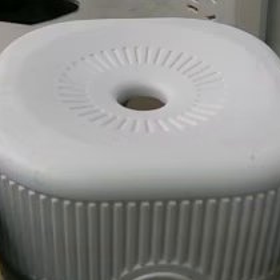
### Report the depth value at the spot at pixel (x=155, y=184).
The depth is 0.072 metres.

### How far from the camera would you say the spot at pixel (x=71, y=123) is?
It's roughly 0.081 metres from the lens.

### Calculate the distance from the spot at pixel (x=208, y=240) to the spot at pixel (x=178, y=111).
Roughly 0.022 metres.

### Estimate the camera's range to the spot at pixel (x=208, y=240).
Approximately 0.077 metres.

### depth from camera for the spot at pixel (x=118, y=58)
It's about 0.103 metres away.

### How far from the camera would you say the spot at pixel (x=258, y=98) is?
I'd estimate 0.090 metres.

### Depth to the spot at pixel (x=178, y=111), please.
The camera is 0.087 metres from the spot at pixel (x=178, y=111).

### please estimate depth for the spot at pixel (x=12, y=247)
Depth: 0.082 metres.

